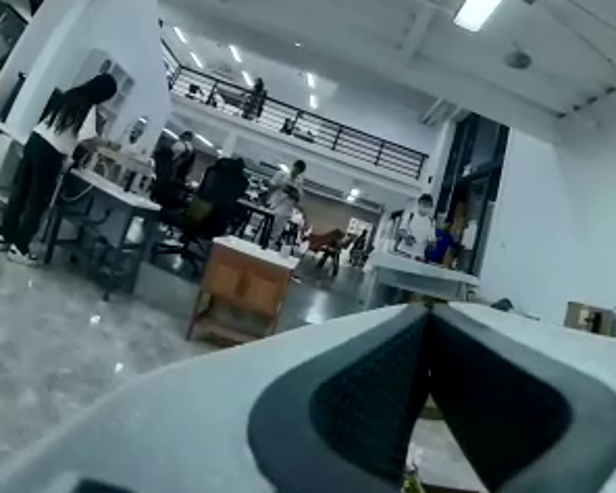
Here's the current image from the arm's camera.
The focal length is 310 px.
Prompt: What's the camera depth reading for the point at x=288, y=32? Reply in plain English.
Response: It's about 2.57 meters away.

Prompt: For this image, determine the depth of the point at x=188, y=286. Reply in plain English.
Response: I'd estimate 2.80 meters.

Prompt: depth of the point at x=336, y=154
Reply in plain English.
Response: 5.52 meters from the camera.

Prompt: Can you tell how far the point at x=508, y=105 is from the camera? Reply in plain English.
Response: Approximately 2.44 meters.

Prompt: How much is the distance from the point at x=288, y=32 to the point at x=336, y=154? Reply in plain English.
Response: About 3.07 meters, straight-line.

